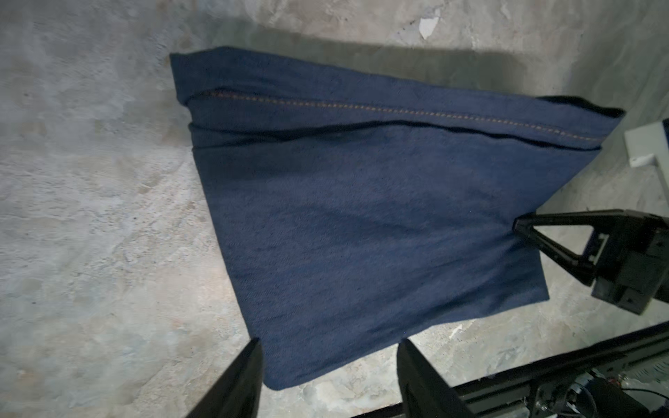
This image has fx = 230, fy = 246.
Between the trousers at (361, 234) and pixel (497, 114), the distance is 16.3 cm.
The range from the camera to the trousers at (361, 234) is 20.7 cm.
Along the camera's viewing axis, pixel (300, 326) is 22.6 cm out.
